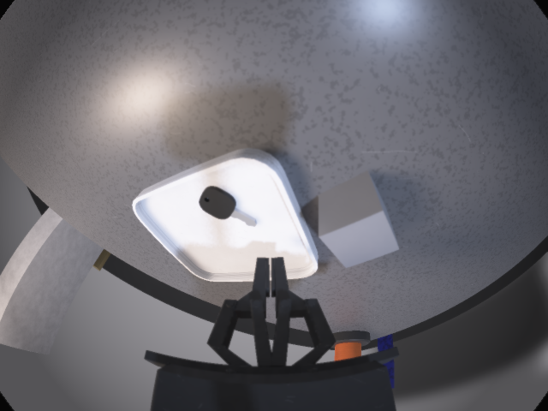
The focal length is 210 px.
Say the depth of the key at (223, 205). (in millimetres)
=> 138 mm
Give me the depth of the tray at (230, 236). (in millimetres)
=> 165 mm
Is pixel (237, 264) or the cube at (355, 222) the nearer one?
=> The cube at (355, 222)
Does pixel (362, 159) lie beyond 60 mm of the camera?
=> Yes
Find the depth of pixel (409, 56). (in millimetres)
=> 64 mm
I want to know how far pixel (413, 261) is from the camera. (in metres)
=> 0.159 m
